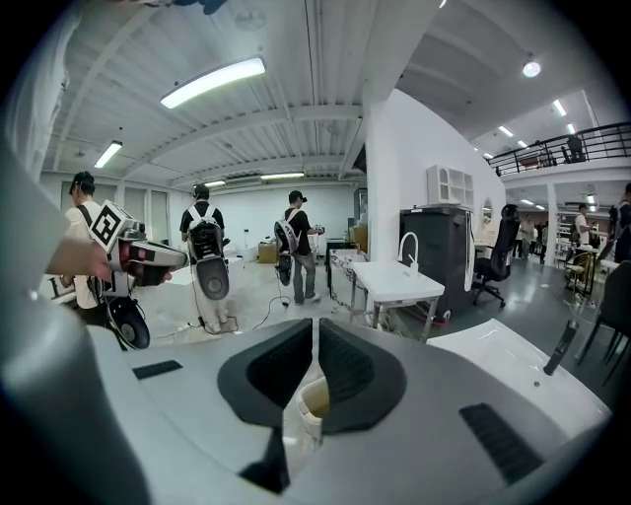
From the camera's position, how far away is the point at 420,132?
2055 millimetres

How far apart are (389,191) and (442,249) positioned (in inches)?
29.17

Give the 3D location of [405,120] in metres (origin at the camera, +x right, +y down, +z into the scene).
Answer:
(1.630, -2.354, 2.018)

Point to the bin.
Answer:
(311, 402)

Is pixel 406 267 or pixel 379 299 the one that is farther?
pixel 406 267

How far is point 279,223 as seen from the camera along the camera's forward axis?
1771mm

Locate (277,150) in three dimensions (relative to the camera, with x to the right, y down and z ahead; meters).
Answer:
(-0.923, -2.266, 3.049)

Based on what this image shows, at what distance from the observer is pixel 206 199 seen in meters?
1.471

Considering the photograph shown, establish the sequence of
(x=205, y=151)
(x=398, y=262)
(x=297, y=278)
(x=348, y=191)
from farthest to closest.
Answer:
(x=348, y=191) > (x=205, y=151) > (x=297, y=278) > (x=398, y=262)

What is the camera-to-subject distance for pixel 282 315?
1887mm

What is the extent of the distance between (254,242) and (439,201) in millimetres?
5278

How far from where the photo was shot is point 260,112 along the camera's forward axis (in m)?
1.676

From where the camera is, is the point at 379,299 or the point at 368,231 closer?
the point at 379,299

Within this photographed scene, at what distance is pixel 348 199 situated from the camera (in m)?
4.705

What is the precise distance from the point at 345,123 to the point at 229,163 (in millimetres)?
3069

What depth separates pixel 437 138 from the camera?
2.057 m

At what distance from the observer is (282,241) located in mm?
1842

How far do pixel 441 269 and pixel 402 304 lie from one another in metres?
0.535
